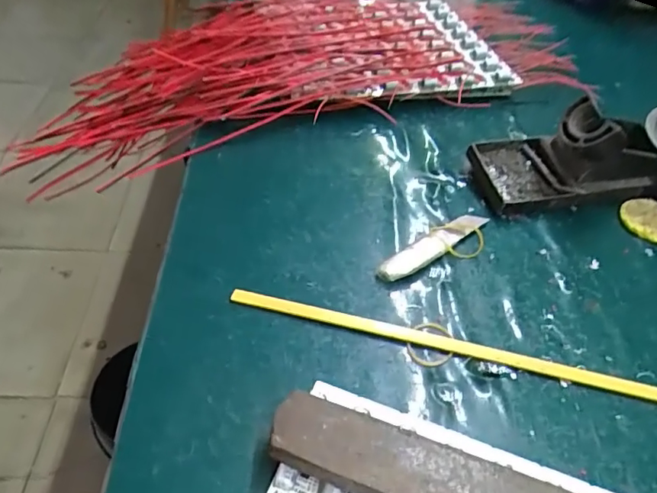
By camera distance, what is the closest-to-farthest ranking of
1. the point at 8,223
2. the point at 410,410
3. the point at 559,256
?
the point at 410,410, the point at 559,256, the point at 8,223

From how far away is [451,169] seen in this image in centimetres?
46.8

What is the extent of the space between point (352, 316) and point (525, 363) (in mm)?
109

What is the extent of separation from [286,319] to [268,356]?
2.9 centimetres

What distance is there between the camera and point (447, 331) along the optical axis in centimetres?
34.5

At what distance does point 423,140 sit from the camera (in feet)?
1.58

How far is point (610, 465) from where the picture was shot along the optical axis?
29.1 centimetres

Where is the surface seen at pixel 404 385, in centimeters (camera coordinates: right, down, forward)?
(4.5, 8.2, 31.7)

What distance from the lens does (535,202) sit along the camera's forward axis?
1.410 feet

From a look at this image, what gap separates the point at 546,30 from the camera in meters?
0.61

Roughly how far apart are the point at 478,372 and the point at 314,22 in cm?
43.0

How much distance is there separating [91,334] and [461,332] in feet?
3.40

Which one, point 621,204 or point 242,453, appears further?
point 621,204

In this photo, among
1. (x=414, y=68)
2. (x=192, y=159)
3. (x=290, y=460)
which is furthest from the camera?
(x=414, y=68)

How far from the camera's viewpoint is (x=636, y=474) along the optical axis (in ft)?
0.95

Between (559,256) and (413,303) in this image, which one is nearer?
(413,303)

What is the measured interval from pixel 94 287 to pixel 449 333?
43.21 inches

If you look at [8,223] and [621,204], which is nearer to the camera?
[621,204]

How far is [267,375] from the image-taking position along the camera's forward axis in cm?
31.3

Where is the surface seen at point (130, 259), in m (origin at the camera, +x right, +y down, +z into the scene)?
(-0.444, 0.030, 1.179)

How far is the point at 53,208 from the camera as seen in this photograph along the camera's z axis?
1.38 meters

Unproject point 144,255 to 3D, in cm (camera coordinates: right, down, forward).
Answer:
(-40.3, 1.9, 115.6)

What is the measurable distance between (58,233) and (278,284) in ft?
3.88
